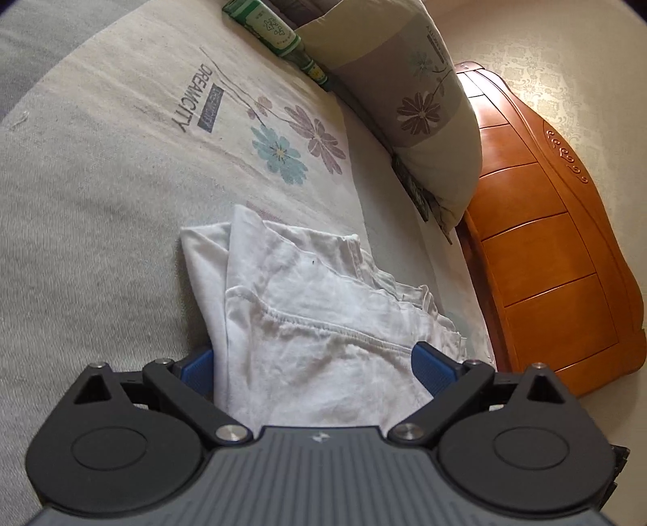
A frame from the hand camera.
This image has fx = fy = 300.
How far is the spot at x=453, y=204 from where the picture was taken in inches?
28.6 inches
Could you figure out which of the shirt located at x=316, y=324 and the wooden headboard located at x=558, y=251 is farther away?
The wooden headboard
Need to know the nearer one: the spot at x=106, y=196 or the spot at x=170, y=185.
The spot at x=106, y=196
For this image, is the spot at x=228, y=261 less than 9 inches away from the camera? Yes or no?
Yes
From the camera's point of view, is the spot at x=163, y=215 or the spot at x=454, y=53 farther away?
The spot at x=454, y=53
